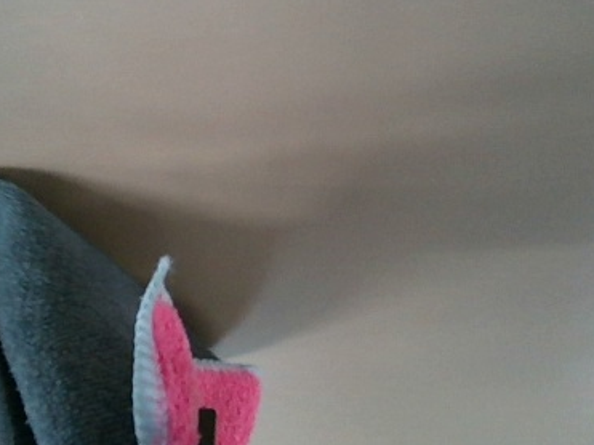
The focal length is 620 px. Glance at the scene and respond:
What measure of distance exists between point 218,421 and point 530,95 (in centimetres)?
14.5

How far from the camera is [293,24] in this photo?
0.639 ft

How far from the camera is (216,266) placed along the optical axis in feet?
0.821

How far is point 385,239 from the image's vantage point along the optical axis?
0.246 metres

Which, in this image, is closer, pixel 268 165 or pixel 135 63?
pixel 135 63

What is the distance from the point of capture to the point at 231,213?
0.236 meters

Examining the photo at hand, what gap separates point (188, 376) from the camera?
0.471ft

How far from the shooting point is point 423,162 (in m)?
0.226

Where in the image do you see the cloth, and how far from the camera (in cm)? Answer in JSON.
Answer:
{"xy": [55, 328], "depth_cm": 17.3}

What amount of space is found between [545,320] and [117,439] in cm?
19.4

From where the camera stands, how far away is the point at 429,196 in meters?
0.234

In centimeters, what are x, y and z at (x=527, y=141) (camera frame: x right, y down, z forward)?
(7.9, -2.8, 22.3)

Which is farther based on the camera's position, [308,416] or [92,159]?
[308,416]

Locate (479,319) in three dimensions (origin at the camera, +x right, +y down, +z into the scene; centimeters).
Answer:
(7.6, 4.1, 27.2)

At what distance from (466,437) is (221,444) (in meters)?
0.197

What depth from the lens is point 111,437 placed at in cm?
15.0

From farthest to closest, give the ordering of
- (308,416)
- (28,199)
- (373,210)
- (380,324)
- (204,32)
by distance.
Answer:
(308,416), (380,324), (373,210), (28,199), (204,32)

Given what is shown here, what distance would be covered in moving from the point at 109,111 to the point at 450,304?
159 mm
